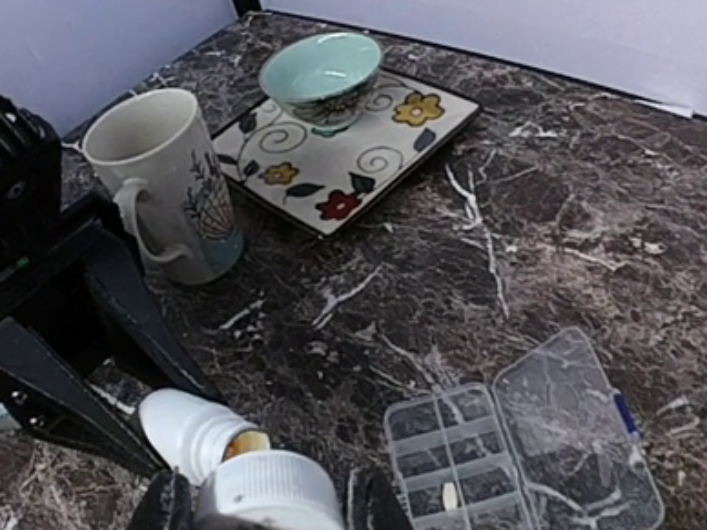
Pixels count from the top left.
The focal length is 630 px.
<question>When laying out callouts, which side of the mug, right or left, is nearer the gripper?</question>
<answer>right</answer>
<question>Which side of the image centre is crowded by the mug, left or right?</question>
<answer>left</answer>
